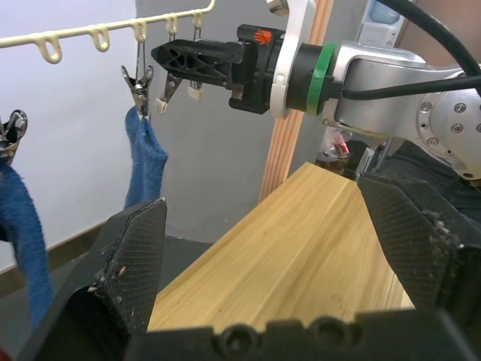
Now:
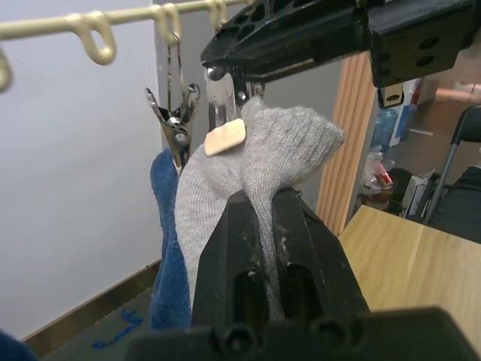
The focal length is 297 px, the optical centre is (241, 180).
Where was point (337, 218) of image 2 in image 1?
[282, 169]
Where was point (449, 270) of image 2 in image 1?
[357, 209]
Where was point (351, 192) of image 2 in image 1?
[293, 149]
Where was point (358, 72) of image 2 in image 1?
hidden
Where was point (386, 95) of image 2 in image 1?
moved
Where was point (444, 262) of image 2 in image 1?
[356, 204]
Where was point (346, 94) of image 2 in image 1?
hidden
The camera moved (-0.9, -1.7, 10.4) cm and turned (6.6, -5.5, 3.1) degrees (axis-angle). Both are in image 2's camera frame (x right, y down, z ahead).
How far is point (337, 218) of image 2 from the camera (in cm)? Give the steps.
In image 1: (282, 169)
Lens distortion: small
Without the rotation = (282, 169) rotated by (-6.6, 5.5, -3.1) degrees = (312, 200)
Shift in x = 312 − 337 = -25 px
Pixels from centre = 312 − 241 = 71 px
Depth = (focal length × move right − pixels from centre × move ahead) / shift = (297 × (-0.9) − 71 × 10.4) / (-25) = (-267.3 − 738.4) / (-25) = -1005.7 / (-25) = 40.2 cm
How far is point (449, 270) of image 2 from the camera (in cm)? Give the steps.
In image 1: (357, 209)
Lens distortion: small
Without the rotation = (357, 209) rotated by (-6.6, 5.5, -3.1) degrees = (396, 239)
Shift in x = 396 − 449 = -53 px
Pixels from centre = 396 − 241 = 155 px
Depth = (focal length × move right − pixels from centre × move ahead) / shift = (297 × (-0.9) − 155 × 10.4) / (-53) = (-267.3 − 1612) / (-53) = -1879.3 / (-53) = 35.5 cm
